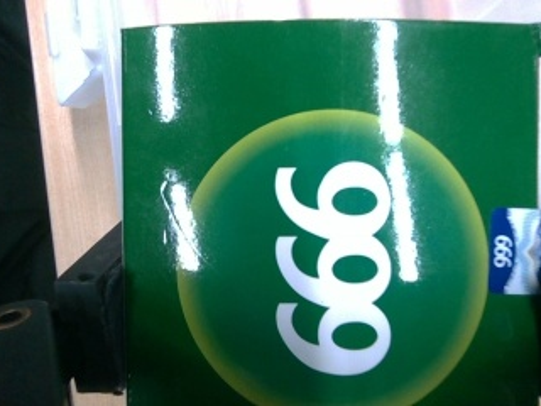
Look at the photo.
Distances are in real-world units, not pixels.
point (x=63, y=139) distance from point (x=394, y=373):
220 mm
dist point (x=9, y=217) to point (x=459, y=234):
274 mm
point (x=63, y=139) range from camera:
219 mm
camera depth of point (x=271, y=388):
68 mm
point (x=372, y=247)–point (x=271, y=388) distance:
32 mm
